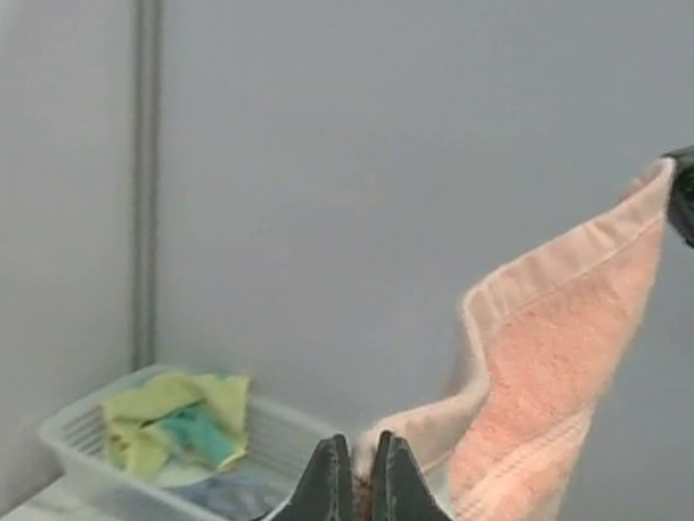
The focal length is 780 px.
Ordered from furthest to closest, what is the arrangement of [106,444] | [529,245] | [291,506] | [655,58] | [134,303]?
[134,303] > [106,444] > [529,245] > [655,58] > [291,506]

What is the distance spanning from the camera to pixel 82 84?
978 millimetres

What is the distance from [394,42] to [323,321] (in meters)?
0.367

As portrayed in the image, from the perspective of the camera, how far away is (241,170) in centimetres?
104.4

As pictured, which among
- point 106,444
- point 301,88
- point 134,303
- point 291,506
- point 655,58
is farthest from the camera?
point 134,303

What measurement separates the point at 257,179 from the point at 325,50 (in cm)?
19.0

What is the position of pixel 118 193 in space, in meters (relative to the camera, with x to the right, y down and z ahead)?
(-0.309, -0.088, 1.081)

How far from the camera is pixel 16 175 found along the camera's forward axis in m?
0.917

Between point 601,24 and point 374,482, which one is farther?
point 601,24

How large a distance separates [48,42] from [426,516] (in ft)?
3.055

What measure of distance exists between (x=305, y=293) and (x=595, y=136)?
16.69 inches

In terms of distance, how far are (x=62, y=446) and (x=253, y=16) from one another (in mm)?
580

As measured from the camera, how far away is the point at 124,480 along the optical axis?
933 millimetres

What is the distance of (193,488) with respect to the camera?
0.991 metres

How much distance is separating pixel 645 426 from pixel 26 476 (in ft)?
2.642

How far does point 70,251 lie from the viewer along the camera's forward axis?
3.352 ft

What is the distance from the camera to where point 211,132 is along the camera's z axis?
1048mm

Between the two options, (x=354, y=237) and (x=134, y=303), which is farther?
(x=134, y=303)

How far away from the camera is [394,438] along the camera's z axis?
0.132m

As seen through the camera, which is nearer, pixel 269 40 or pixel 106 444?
pixel 269 40

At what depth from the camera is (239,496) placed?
97.8 centimetres

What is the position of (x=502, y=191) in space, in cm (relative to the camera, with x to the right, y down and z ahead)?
(17.8, -7.7, 90.1)

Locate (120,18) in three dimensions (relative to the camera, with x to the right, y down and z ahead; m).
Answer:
(-0.280, -0.297, 1.009)
